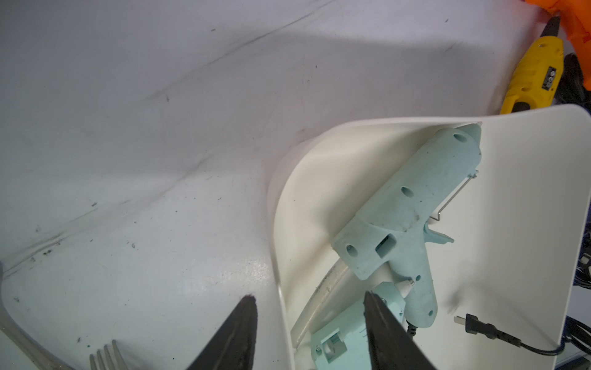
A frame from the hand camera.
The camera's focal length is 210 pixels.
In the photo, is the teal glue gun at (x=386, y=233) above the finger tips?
Yes
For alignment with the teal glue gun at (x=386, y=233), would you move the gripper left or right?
Right
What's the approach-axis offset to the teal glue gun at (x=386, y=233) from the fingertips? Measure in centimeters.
About 5.9 cm
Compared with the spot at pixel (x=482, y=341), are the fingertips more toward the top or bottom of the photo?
Top
